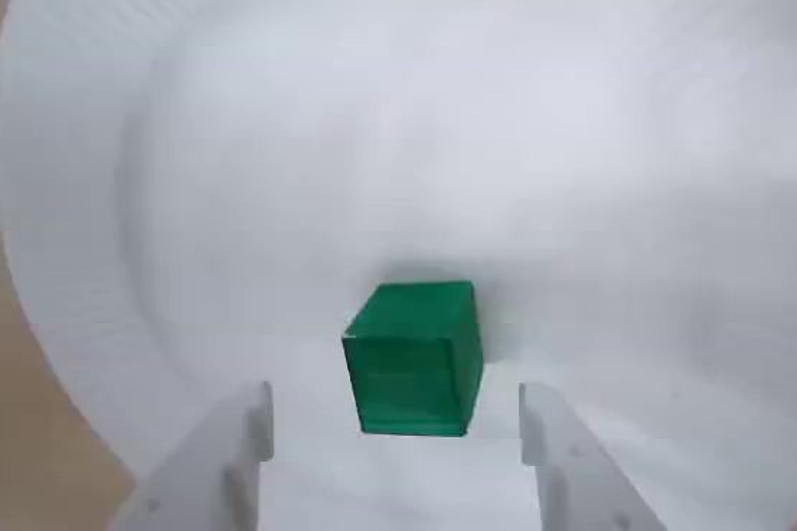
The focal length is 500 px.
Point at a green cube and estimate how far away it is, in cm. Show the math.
Position in the image: (411, 360)
Opposite edges: (412, 283), (412, 435)
Span in pixels = 435 - 283 = 152 px
Physical span ≈ 3.9 cm
Distance = focal length × physical span / span in pixels = 500 × 3.9 / 152 = 12.8 cm
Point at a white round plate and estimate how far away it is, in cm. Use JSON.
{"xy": [437, 55], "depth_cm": 12.7}
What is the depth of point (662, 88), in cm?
11.6
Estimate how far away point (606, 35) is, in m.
0.116
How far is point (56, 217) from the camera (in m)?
0.159
